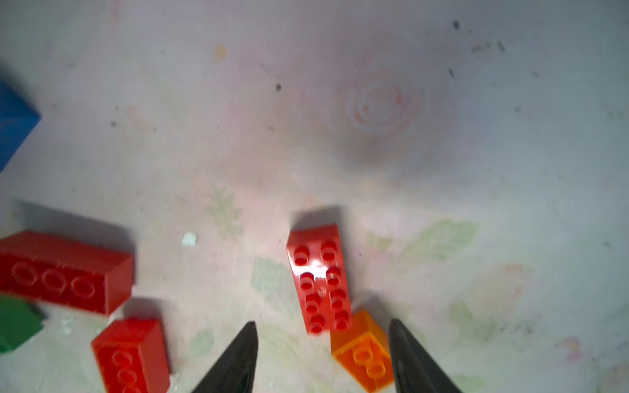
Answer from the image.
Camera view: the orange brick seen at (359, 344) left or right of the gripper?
right

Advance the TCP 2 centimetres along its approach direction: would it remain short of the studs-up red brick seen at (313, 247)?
yes

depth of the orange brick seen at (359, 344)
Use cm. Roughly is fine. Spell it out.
fifteen centimetres

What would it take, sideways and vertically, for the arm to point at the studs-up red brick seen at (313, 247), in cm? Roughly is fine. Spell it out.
left by zero centimetres, then up by one centimetre

